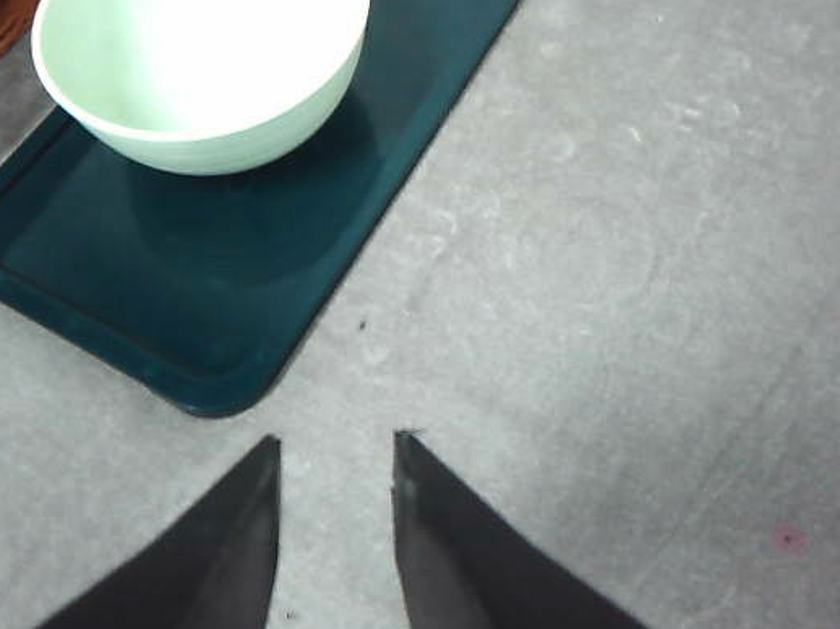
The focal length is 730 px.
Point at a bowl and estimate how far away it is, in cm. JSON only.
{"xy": [200, 33], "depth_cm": 33.7}
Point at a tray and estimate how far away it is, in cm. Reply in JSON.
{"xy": [193, 282], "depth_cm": 29.8}
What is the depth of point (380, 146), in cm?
32.1
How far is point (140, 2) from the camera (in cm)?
32.4
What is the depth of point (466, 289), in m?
0.289
